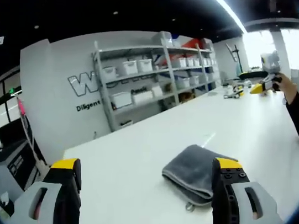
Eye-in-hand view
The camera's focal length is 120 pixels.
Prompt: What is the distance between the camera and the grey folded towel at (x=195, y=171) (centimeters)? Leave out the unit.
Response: 26.6

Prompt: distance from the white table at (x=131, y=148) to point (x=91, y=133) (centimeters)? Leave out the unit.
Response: 203.9

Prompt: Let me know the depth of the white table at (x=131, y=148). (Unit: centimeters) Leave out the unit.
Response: 58.3

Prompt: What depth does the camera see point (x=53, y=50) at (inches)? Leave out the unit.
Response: 63.0

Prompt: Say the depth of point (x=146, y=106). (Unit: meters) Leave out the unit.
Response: 2.945

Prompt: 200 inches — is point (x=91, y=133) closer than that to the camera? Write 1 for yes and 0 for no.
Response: 1

